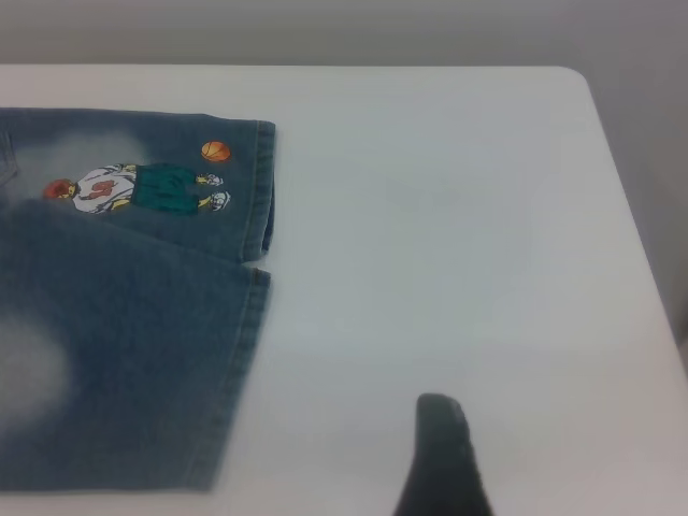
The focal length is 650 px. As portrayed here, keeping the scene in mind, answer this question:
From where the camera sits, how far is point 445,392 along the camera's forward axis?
47.4 centimetres

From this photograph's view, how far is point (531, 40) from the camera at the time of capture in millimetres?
767

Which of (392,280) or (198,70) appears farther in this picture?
(198,70)

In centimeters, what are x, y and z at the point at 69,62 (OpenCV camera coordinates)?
(-34.1, -25.5, 83.7)

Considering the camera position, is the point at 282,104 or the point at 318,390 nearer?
the point at 318,390

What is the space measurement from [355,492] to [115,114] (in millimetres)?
457

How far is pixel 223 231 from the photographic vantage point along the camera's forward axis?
566 mm

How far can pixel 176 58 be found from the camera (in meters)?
0.825

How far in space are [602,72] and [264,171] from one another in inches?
16.90

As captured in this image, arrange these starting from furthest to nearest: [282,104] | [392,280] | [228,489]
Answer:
1. [282,104]
2. [392,280]
3. [228,489]

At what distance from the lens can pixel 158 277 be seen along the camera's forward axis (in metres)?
0.525

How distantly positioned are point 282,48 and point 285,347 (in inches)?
17.79

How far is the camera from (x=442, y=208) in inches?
23.50

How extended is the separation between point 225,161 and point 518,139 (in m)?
0.292

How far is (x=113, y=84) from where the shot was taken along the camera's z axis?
0.732 m

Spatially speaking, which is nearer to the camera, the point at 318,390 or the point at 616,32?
the point at 318,390

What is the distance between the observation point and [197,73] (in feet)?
2.437

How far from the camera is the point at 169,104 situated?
0.705 m

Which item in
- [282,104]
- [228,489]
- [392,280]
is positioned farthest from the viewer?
[282,104]

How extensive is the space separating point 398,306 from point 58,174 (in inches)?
13.53

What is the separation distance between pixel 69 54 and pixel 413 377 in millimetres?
627

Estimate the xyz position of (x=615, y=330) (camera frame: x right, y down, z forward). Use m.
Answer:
(0.214, 0.052, 0.510)

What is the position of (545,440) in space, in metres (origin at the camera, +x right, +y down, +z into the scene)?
(0.142, 0.121, 0.453)
